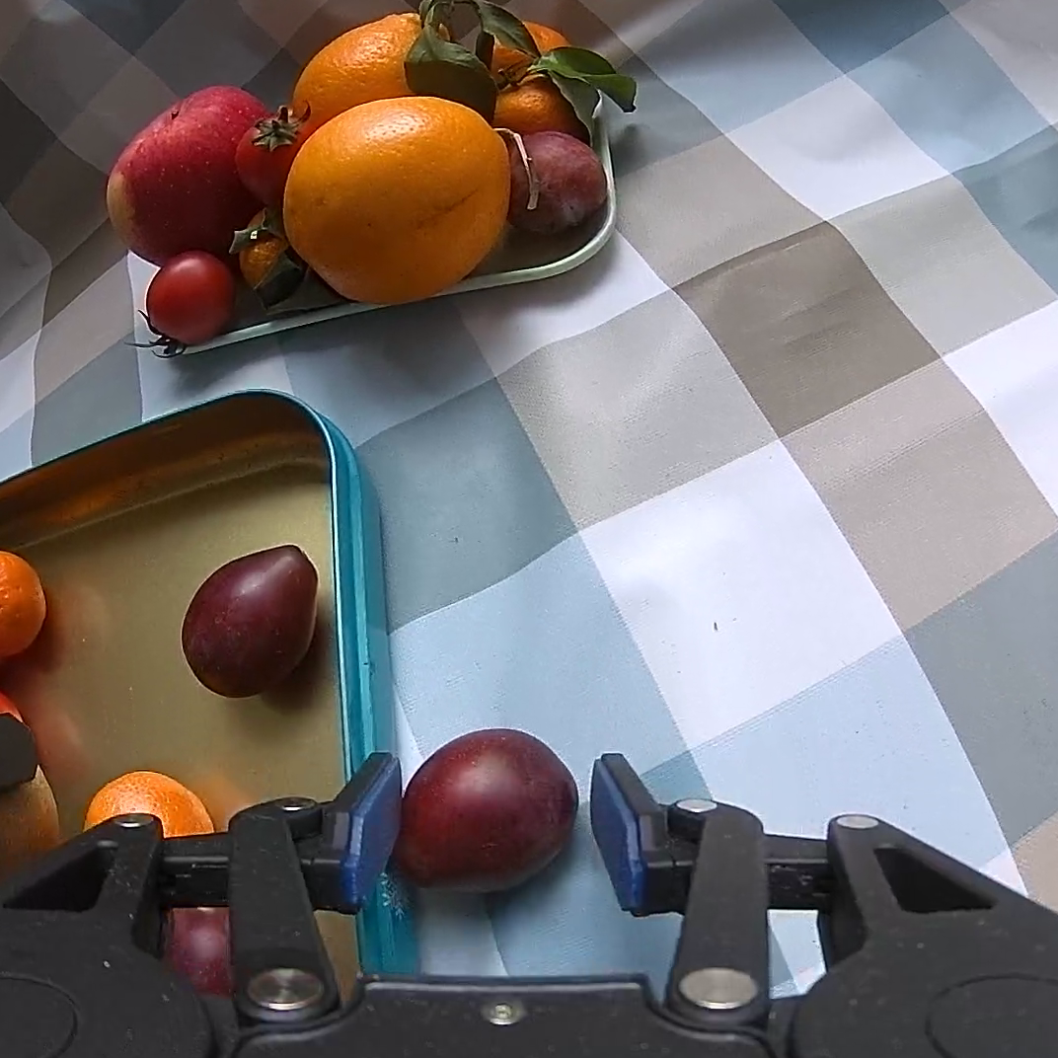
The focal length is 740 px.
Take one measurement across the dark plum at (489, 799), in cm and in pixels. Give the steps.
Real size ≈ 3.2 cm
Endpoints: (478, 891), (499, 727)
Size in the image = sqrt((499 - 478)^2 + (891 - 727)^2) = 165 px
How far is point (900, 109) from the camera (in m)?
0.196
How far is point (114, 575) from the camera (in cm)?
22.0
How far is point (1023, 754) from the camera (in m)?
0.141
